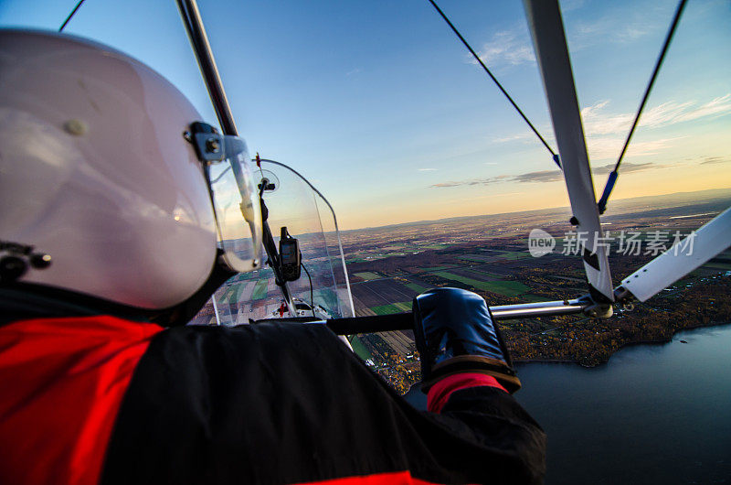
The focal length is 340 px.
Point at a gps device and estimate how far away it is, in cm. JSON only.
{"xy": [290, 256], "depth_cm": 88.2}
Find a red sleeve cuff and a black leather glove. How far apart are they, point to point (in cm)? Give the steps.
Red sleeve cuff: pixel (454, 385), depth ~ 46.1 cm
Black leather glove: pixel (459, 338), depth ~ 49.2 cm
Difference in the image plane ~ 5.7 cm
Depth difference = 49.2 - 46.1 = 3.1 cm
Total distance = sqrt(difference in the image plane**2 + depth difference**2) = sqrt(5.7**2 + 3.1**2) = 6.5 cm
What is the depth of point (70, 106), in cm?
40.0
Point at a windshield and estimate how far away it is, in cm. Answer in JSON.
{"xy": [314, 259], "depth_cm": 101.5}
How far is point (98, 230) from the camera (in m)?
0.404
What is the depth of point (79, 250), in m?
0.392
